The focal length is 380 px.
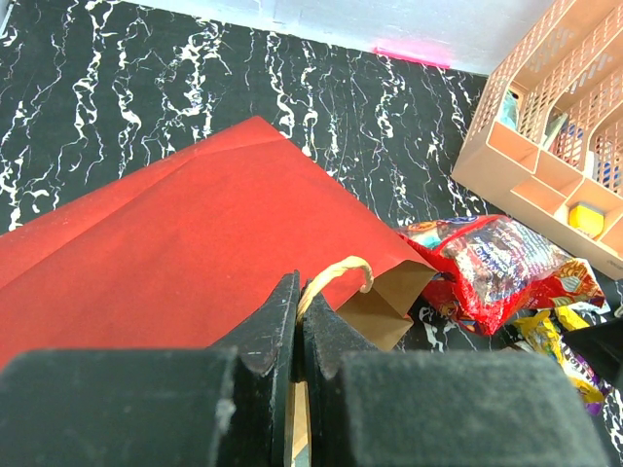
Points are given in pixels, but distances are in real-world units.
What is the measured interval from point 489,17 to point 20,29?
756 mm

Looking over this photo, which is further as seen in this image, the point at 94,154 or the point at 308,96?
the point at 308,96

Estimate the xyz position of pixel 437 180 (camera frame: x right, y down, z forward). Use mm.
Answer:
(212, -89, 609)

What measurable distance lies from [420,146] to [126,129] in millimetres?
446

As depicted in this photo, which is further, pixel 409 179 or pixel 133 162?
pixel 409 179

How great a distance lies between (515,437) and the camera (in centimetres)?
2.9

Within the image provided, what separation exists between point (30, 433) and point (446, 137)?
70.9 centimetres

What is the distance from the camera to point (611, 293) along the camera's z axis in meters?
0.605

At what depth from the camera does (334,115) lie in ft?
1.999

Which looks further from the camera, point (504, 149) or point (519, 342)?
point (504, 149)

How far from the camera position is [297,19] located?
2.172 feet

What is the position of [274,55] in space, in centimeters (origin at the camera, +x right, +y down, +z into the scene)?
(-4.9, -30.0, 63.3)

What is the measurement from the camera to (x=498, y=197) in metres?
0.602

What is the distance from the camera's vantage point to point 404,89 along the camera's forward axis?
685 mm

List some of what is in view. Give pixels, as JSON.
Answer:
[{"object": "tan cord handle", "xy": [338, 272]}]

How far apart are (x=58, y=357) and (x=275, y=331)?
0.060 metres

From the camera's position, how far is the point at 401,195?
576mm

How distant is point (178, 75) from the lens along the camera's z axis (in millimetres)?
559
